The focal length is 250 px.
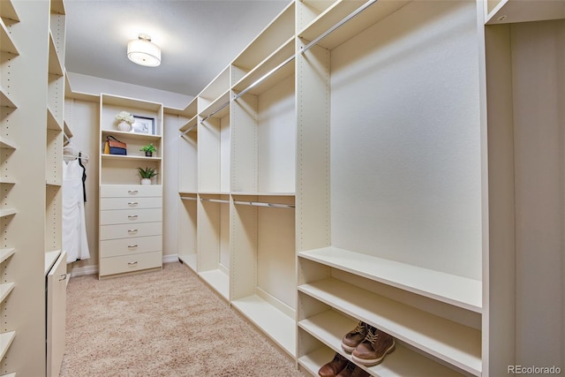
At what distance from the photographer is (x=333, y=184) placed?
64.0 inches

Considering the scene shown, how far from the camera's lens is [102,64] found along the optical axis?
9.71ft

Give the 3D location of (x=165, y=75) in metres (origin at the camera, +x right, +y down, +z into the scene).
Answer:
(-1.50, -1.45, 3.23)

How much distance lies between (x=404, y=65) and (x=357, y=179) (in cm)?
63

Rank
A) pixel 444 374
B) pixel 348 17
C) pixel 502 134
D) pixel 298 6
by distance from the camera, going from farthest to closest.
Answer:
1. pixel 298 6
2. pixel 348 17
3. pixel 444 374
4. pixel 502 134

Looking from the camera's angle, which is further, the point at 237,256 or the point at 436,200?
the point at 237,256

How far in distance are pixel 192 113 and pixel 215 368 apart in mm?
3242

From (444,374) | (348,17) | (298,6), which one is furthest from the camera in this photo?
(298,6)

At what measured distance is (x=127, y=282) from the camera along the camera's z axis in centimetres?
289

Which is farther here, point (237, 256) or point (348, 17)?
point (237, 256)

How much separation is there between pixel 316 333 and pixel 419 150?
3.55 ft

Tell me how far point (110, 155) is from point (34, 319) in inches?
94.1

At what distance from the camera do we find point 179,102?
3.93 meters

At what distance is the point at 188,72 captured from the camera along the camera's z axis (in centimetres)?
316

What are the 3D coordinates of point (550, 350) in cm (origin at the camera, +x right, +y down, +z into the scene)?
(87, 53, 82)

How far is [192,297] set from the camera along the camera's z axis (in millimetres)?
2492

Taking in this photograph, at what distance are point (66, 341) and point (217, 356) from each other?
1.11m

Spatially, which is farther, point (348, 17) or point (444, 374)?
point (348, 17)

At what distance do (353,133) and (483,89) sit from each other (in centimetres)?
76

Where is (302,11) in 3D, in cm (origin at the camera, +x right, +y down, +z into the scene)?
(12, -108, 154)

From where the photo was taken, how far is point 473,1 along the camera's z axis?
1019mm

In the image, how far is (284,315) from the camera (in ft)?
6.59

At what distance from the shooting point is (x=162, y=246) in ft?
12.2
